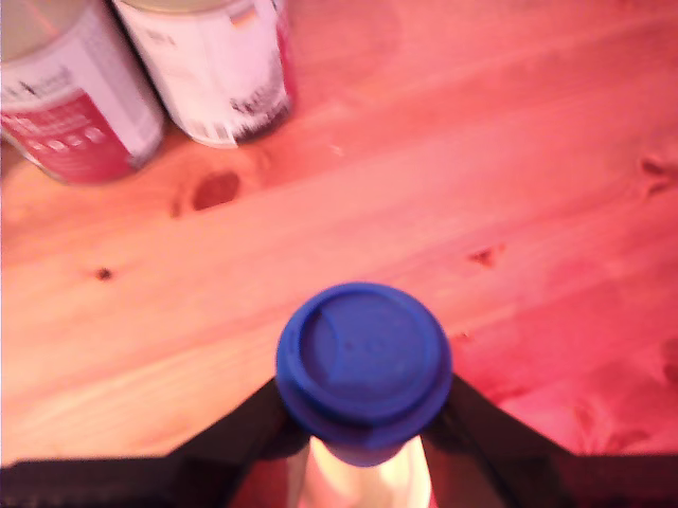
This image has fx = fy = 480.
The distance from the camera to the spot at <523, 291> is 11.9in.
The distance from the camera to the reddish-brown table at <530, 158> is 13.4in.
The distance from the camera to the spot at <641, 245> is 12.4in.
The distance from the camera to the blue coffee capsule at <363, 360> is 3.5in.
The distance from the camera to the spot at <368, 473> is 10.3in.
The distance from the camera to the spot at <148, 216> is 12.7in.
